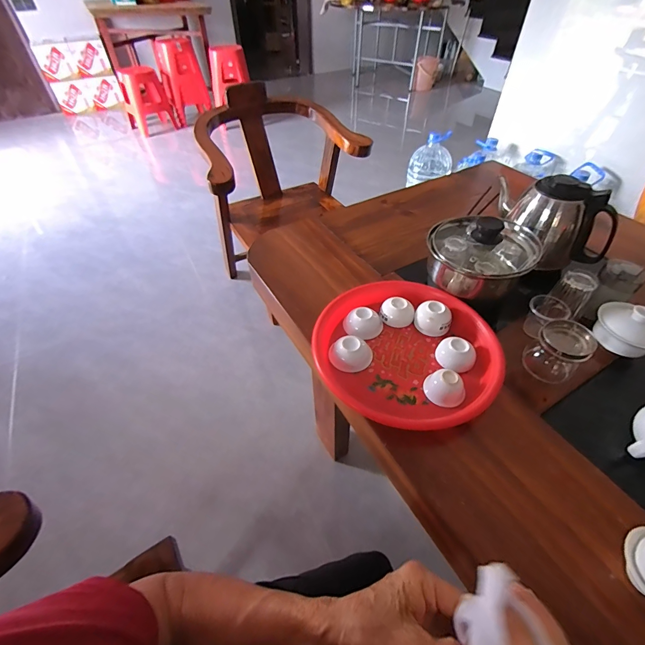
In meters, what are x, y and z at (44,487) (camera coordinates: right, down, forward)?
(-0.865, 0.513, 1.066)

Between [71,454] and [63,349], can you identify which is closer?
[71,454]

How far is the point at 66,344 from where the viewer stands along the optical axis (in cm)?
148.4

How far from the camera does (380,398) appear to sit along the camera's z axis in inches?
17.73

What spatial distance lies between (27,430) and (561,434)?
62.80 inches

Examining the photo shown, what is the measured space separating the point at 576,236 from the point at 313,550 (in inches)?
38.02

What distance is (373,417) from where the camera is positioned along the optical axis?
1.400 feet

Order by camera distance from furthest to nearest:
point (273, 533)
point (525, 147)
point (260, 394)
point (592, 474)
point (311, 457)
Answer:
point (525, 147)
point (260, 394)
point (311, 457)
point (273, 533)
point (592, 474)

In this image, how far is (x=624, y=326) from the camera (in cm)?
47.0

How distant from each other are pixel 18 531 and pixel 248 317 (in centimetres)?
116.6

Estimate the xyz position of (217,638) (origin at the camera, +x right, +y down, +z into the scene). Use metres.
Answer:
(-0.088, 0.265, 0.288)

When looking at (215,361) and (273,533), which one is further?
(215,361)

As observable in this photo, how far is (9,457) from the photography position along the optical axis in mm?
1170

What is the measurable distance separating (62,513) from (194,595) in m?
0.991

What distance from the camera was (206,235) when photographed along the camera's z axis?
6.726ft

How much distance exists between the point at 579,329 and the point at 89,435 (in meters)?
1.426

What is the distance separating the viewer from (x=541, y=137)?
5.719 feet

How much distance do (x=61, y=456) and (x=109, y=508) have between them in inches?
11.43

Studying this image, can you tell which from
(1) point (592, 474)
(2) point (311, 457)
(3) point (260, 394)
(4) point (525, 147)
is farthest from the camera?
(4) point (525, 147)

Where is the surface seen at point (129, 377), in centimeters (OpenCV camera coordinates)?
(-76.5, 21.7, 136.0)

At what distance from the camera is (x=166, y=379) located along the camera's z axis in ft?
4.401

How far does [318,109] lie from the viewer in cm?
134.8
